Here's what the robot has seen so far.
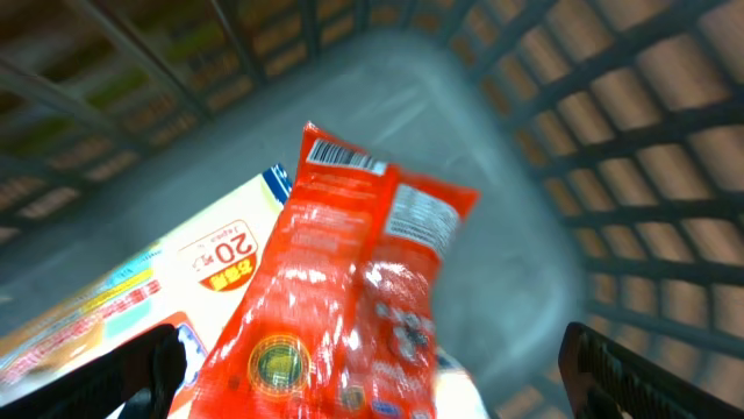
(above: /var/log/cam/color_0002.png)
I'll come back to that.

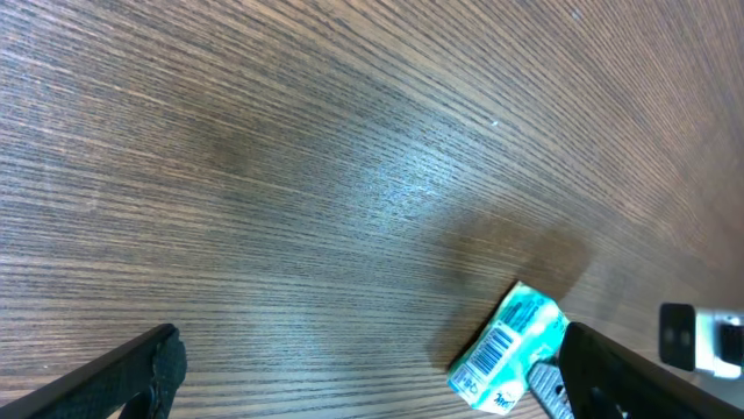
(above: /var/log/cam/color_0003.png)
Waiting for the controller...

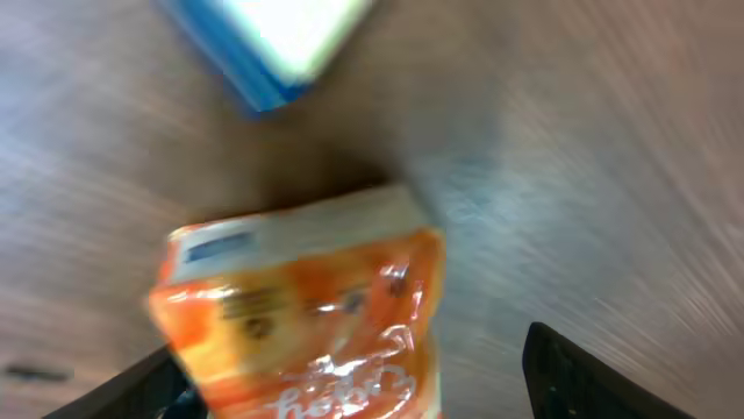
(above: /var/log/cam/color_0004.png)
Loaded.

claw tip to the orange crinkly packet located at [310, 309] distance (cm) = 3.3
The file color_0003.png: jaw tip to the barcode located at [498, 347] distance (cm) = 14.1
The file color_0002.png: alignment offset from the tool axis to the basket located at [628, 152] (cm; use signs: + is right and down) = 10.9, -2.4
